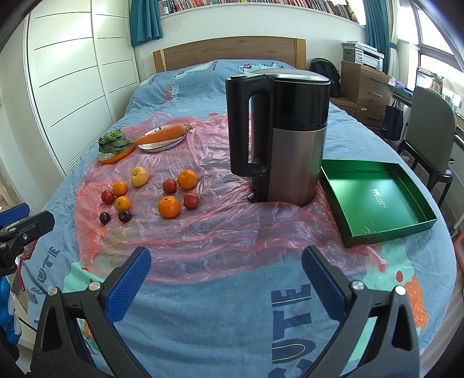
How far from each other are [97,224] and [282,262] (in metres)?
0.397

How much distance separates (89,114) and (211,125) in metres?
1.109

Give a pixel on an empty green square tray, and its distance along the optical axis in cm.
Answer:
(377, 200), 29.7 cm

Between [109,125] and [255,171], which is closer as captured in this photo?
[255,171]

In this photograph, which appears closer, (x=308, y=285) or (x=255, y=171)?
(x=308, y=285)

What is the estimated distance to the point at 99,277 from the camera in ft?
0.793

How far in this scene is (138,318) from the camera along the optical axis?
0.195 m

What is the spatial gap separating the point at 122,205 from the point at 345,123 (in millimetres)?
889

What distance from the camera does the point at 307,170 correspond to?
278mm

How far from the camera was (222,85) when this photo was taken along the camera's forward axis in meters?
1.043

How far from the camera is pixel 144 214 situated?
35.0 centimetres

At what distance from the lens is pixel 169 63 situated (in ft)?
4.645

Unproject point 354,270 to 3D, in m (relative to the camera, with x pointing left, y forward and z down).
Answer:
(-0.195, 0.205, 0.114)

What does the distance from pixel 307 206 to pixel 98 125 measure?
1.537m

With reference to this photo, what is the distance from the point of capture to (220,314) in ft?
0.657

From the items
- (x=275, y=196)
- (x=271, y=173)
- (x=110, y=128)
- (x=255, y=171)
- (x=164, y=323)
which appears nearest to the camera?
(x=164, y=323)

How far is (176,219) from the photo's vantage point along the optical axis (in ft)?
1.089

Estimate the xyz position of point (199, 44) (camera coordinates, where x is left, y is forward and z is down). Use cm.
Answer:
(27.1, 128.6, -148.9)
